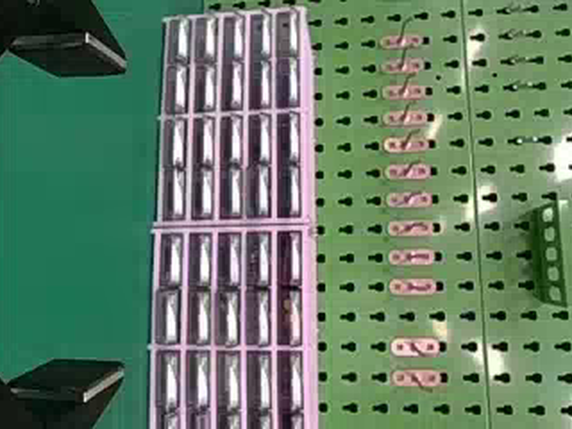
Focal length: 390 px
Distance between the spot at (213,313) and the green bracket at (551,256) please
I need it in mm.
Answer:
524
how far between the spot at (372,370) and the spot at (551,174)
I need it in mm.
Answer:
453
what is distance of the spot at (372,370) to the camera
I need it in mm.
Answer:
631
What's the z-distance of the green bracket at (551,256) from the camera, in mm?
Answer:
577
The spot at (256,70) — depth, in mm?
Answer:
579
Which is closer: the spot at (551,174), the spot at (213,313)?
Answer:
spot at (213,313)
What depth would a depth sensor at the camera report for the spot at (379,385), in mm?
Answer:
626
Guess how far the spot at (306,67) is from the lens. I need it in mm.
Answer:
616
